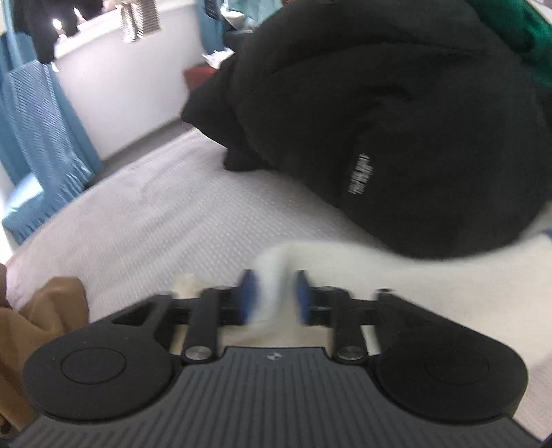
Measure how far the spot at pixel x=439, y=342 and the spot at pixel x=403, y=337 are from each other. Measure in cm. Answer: 1.1 cm
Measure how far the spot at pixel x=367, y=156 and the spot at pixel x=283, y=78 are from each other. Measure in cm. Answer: 8.5 cm
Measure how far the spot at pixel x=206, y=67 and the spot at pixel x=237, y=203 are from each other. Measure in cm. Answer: 175.4 cm
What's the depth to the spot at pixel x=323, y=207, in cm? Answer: 23.0 cm
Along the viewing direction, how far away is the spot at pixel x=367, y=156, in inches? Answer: 6.4 in
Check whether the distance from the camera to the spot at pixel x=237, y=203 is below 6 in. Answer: no
